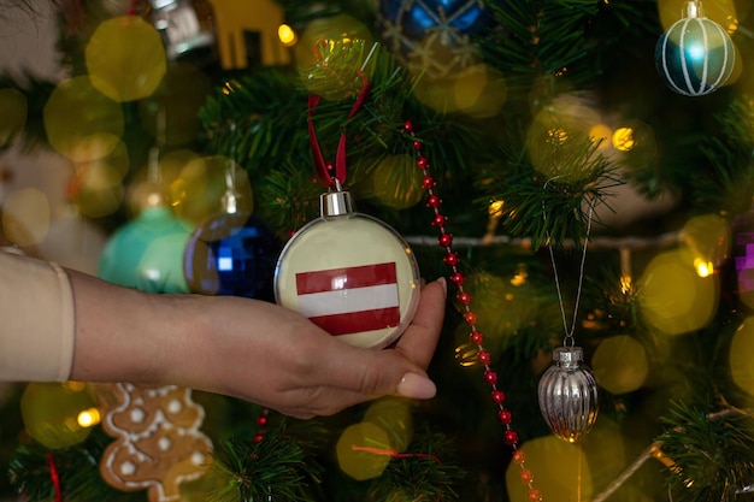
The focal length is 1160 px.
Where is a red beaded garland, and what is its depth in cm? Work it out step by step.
Location: (469, 316)
Edges: (407, 120), (534, 500)
Span in pixels = √((534 - 407)² + (500 - 120)²) = 401 px
Physical span ≈ 22.8 cm
Depth = focal length · physical span / span in pixels = 1160 · 22.8 / 401 = 66.0 cm
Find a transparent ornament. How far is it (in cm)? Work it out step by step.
Location: (349, 275)
Edges: (302, 228), (402, 330)
Span in pixels = √((402 - 302)² + (330 - 228)²) = 143 px
Physical span ≈ 7.7 cm
Depth = focal length · physical span / span in pixels = 1160 · 7.7 / 143 = 62.5 cm
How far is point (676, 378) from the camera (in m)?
0.764
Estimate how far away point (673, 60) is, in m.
0.638
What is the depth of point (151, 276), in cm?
85.3
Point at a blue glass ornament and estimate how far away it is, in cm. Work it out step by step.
Location: (231, 257)
Edges: (183, 258), (276, 257)
Span in pixels = √((276 - 183)² + (258 - 257)²) = 93 px
Physical span ≈ 5.8 cm
Depth = focal length · physical span / span in pixels = 1160 · 5.8 / 93 = 72.3 cm
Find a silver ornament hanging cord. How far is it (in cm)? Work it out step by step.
Location: (579, 275)
Edges: (551, 179), (571, 346)
Span in pixels = √((571 - 551)² + (346 - 179)²) = 168 px
Physical span ≈ 10.4 cm
Depth = focal length · physical span / span in pixels = 1160 · 10.4 / 168 = 71.8 cm
